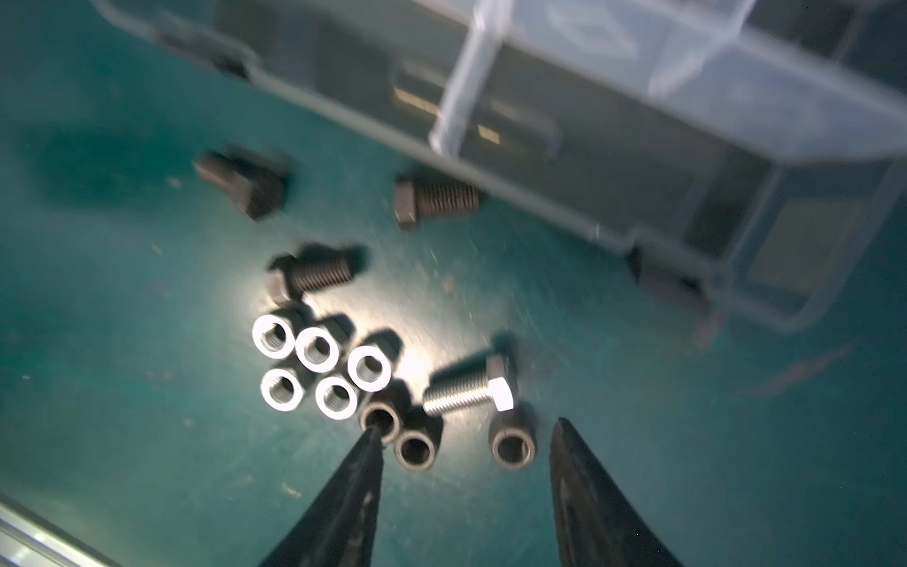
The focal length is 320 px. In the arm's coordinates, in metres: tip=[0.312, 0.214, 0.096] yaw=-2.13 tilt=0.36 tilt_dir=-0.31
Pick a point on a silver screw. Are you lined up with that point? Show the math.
Silver screw: pixel (483, 386)
Spot straight below the gripper: (474, 355)
Gap right in the image ≈ 0.005 m
Gap up in the image ≈ -0.010 m
Image right, in the arm's axes = (cos(yaw), sin(yaw)) = (cos(-2.13), sin(-2.13)) = (-0.531, -0.848)
Image up, in the arm's axes = (-sin(yaw), cos(yaw)) = (0.848, -0.531)
Move = gap right × image right + gap up × image up = 0.005 × (-0.531, -0.848) + (-0.010) × (0.848, -0.531) = (-0.011, 0.001) m
New position = tip + move = (0.312, 0.214) + (-0.011, 0.001) = (0.301, 0.215) m
Length of the move = √((-0.011)² + 0.001²) = 0.011 m
Lined up (within 0.02 m)? 0.011 < 0.02, so yes
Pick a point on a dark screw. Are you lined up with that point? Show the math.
Dark screw: pixel (439, 199)
Spot straight below the gripper: (474, 355)
Gap right in the image ≈ -0.018 m
Gap up in the image ≈ 0.077 m
Image right, in the arm's axes = (cos(yaw), sin(yaw)) = (cos(-2.13), sin(-2.13)) = (-0.531, -0.848)
Image up, in the arm's axes = (-sin(yaw), cos(yaw)) = (0.848, -0.531)
Move = gap right × image right + gap up × image up = -0.018 × (-0.531, -0.848) + 0.077 × (0.848, -0.531) = (0.075, -0.026) m
New position = tip + move = (0.312, 0.214) + (0.075, -0.026) = (0.387, 0.188) m
Length of the move = √(0.075² + (-0.026)²) = 0.079 m
Lined up (within 0.02 m)? 0.079 ≥ 0.02, so no
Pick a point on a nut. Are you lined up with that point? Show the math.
Nut: pixel (322, 339)
Spot straight below the gripper: (474, 355)
Gap right in the image ≈ -0.088 m
Gap up in the image ≈ 0.005 m
Image right, in the arm's axes = (cos(yaw), sin(yaw)) = (cos(-2.13), sin(-2.13)) = (-0.531, -0.848)
Image up, in the arm's axes = (-sin(yaw), cos(yaw)) = (0.848, -0.531)
Move = gap right × image right + gap up × image up = -0.088 × (-0.531, -0.848) + 0.005 × (0.848, -0.531) = (0.051, 0.072) m
New position = tip + move = (0.312, 0.214) + (0.051, 0.072) = (0.363, 0.286) m
Length of the move = √(0.051² + 0.072²) = 0.088 m
Lined up (within 0.02 m)? 0.088 ≥ 0.02, so no
